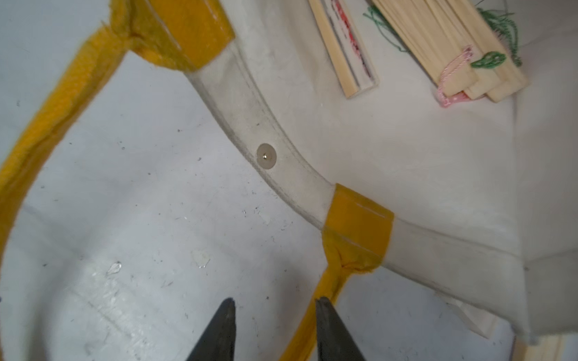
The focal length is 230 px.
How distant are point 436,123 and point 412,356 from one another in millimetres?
164

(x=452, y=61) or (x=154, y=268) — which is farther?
(x=452, y=61)

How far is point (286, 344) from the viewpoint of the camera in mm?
145

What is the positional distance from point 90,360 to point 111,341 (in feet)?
0.040

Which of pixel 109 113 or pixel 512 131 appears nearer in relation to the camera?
pixel 109 113

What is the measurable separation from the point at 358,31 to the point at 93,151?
0.707 ft

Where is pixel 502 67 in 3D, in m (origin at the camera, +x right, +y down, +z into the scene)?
(0.162, -0.081, 0.185)

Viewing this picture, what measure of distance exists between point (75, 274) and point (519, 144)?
304 mm

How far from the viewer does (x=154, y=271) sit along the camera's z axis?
13.7cm

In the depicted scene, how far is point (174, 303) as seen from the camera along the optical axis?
13.6cm

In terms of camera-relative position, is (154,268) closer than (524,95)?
Yes

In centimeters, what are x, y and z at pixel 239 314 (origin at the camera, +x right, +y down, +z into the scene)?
(-3.1, 7.7, 14.3)

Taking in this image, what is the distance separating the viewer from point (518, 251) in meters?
0.127

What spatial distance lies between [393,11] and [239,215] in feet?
0.646

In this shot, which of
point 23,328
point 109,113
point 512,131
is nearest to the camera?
point 23,328

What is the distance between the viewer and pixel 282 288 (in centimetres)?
15.2

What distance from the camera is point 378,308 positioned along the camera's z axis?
0.542 feet

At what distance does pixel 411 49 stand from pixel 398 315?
0.197 metres

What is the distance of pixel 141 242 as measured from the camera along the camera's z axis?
0.455 feet

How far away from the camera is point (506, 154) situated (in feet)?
0.586

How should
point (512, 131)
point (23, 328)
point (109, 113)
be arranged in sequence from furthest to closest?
point (512, 131)
point (109, 113)
point (23, 328)

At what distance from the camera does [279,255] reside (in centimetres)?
15.7

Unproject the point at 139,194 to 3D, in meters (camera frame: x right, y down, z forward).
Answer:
(-0.096, 0.009, 0.144)
